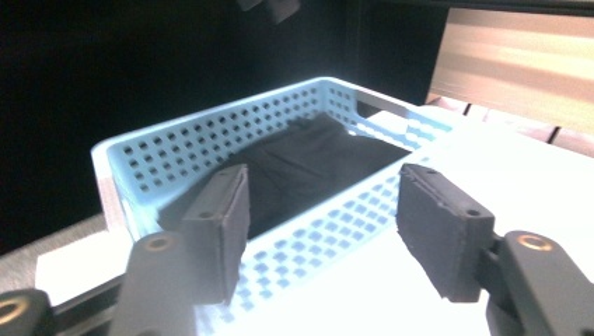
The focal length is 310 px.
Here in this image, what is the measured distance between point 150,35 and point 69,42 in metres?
0.180

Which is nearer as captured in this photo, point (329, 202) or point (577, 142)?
point (329, 202)

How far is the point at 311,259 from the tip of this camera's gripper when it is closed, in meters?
0.134

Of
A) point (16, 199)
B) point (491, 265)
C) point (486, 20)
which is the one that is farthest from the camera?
point (486, 20)

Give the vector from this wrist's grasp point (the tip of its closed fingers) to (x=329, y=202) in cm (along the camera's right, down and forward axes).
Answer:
(1.4, 1.7, 9.4)

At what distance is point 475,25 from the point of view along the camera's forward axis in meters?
1.292

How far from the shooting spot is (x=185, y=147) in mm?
340

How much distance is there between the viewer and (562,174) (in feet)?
1.115

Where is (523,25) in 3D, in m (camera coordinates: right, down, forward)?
(0.878, -0.549, 1.171)

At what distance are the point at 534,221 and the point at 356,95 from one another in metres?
0.222

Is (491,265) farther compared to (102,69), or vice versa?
(102,69)

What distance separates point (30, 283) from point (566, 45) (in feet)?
6.851

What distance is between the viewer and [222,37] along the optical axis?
84.7 centimetres

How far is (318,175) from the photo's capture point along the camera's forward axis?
332 mm

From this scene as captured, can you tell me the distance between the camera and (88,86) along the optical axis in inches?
30.74

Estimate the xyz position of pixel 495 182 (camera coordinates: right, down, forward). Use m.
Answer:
(0.220, 0.017, 0.335)

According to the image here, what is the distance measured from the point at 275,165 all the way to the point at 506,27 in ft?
4.427

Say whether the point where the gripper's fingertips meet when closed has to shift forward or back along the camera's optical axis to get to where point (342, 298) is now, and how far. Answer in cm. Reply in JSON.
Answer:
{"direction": "forward", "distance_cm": 12.5}

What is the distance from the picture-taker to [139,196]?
33.4cm

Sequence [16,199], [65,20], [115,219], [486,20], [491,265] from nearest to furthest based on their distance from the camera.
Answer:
[491,265]
[115,219]
[65,20]
[16,199]
[486,20]

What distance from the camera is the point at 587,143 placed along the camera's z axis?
1.371 metres

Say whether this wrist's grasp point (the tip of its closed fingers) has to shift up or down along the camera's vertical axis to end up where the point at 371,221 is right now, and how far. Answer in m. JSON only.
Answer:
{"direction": "down", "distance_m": 0.040}

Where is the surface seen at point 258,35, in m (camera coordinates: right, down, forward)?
(-0.111, -0.386, 0.889)

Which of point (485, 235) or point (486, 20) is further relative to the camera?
point (486, 20)

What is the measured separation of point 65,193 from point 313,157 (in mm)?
937

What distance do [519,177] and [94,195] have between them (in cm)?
111.0

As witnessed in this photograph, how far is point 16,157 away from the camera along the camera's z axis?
2.673 feet
